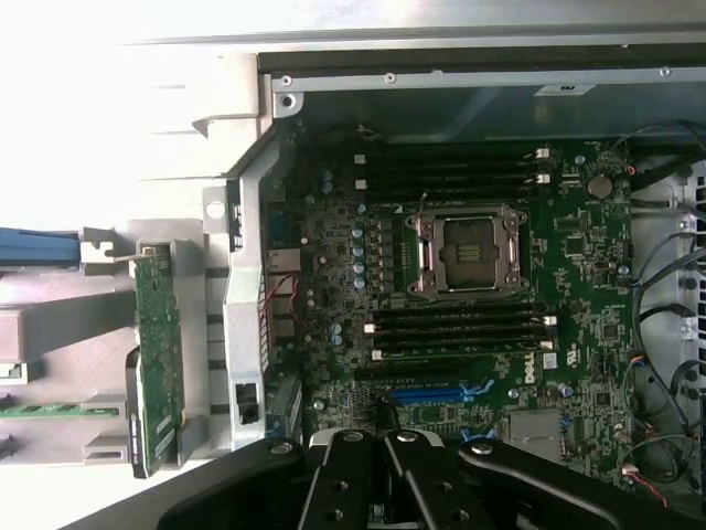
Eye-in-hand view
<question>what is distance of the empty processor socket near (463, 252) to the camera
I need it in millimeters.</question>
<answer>Roughly 360 millimeters</answer>
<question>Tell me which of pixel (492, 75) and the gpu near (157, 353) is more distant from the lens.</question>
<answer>The gpu near (157, 353)</answer>
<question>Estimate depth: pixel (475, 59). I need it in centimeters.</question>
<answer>Roughly 21.0 centimeters</answer>
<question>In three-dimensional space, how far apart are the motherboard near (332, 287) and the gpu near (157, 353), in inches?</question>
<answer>Roughly 5.5 inches</answer>
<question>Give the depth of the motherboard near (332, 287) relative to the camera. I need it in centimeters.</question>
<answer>Roughly 35.8 centimeters</answer>
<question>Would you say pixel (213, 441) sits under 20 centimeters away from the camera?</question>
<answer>No</answer>
